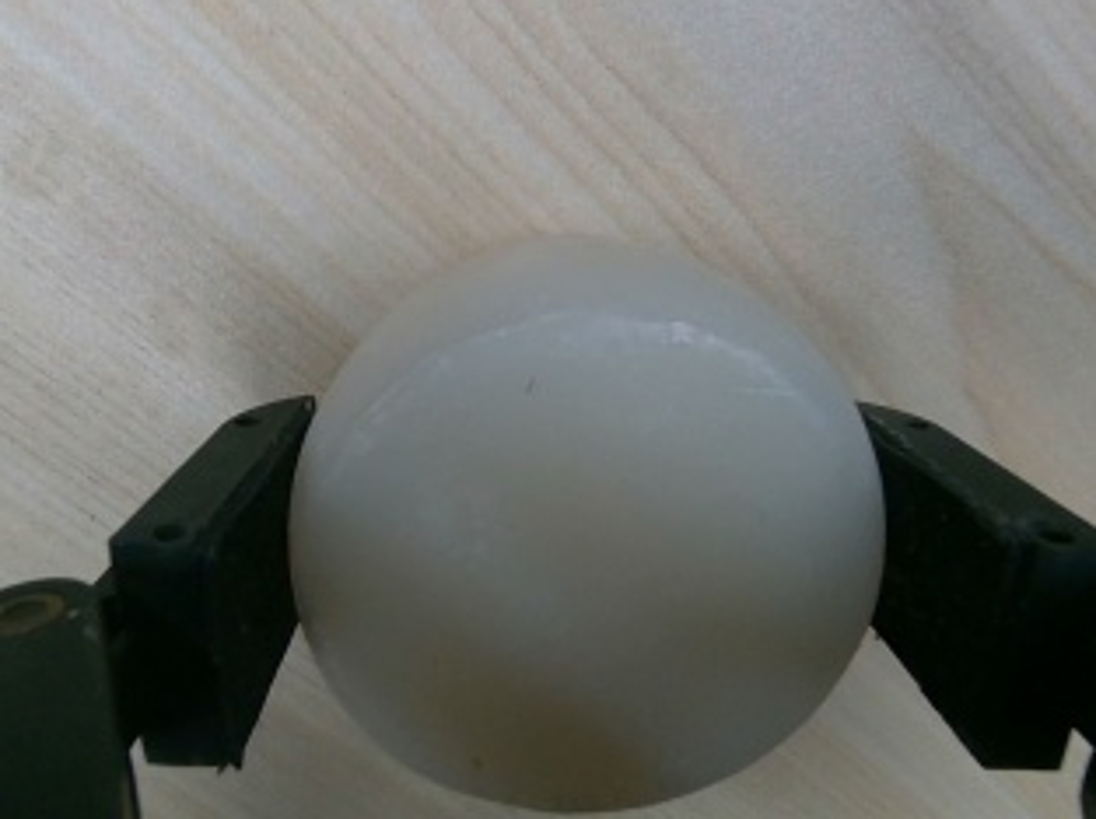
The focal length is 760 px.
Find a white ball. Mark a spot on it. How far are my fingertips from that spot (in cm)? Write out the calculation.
Where the fingertips would meet: pixel (566, 457), depth ≈ 11.2 cm
White ball: pixel (586, 505), depth ≈ 7.5 cm
Forward = object depth - fingertip depth = 7.5 - 11.2 = -3.7 cm
Right of the fingertips ≈ -0.1 cm
Down from the fingertips ≈ 0.2 cm
Straight-line distance = √(forward² + right² + down²) = √((-3.7)² + (-0.1)² + 0.2²) = 3.7 cm
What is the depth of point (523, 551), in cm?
7.6
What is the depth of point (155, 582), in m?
0.066
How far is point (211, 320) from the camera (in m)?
0.104
